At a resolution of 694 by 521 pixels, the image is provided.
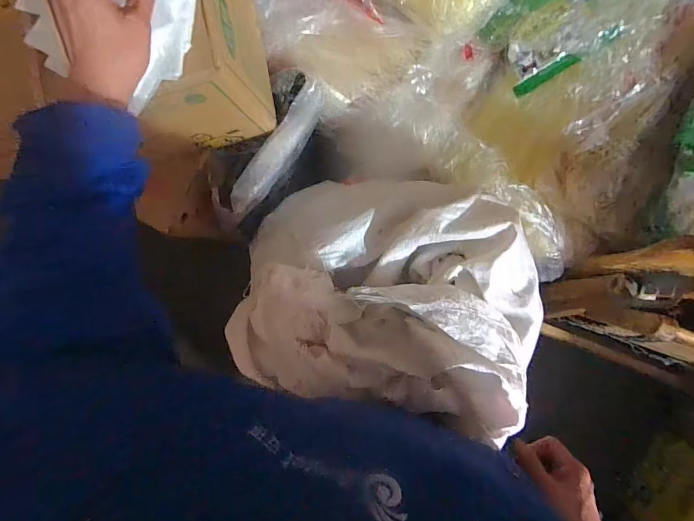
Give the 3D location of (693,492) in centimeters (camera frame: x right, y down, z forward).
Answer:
(82.3, 54.9, 94.8)

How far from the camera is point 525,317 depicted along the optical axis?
1.849 feet

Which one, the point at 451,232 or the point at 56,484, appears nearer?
the point at 56,484

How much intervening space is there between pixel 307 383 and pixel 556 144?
53.0 cm

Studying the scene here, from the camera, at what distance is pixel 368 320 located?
2.150 feet

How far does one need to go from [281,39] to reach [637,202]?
0.62 metres

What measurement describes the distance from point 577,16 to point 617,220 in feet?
1.02

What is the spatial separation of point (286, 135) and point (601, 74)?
0.48m

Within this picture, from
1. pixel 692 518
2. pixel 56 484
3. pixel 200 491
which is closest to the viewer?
pixel 56 484

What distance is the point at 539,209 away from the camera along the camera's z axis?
0.63 meters

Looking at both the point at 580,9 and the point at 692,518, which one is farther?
the point at 692,518

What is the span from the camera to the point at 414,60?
0.70 metres

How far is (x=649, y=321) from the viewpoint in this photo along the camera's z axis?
1.947ft

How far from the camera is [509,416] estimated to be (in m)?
0.53

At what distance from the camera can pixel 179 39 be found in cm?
41.3

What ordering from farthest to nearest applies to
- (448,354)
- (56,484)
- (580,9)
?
(580,9)
(448,354)
(56,484)

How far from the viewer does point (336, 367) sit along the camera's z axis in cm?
58.6

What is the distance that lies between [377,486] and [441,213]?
0.39m

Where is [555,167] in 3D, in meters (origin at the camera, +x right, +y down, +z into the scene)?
(0.325, -0.145, 0.622)

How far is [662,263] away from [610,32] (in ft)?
1.14

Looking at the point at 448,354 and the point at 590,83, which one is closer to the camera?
the point at 448,354

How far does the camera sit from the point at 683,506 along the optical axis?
961 millimetres

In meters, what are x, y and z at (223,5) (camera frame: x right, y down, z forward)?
(-0.146, -0.301, 0.472)
